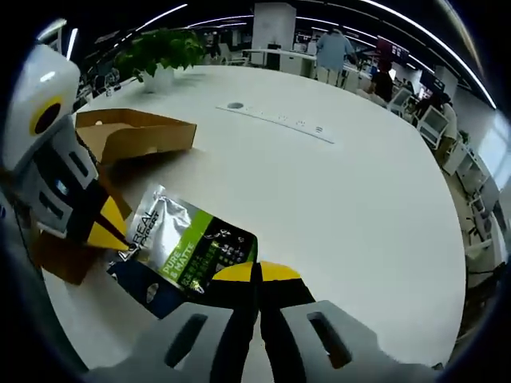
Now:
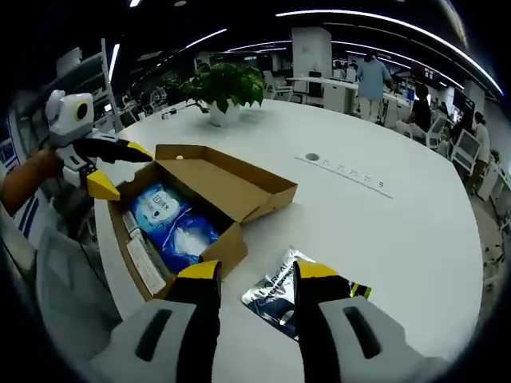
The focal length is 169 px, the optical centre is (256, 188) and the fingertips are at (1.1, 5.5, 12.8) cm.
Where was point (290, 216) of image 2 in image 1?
[187, 162]
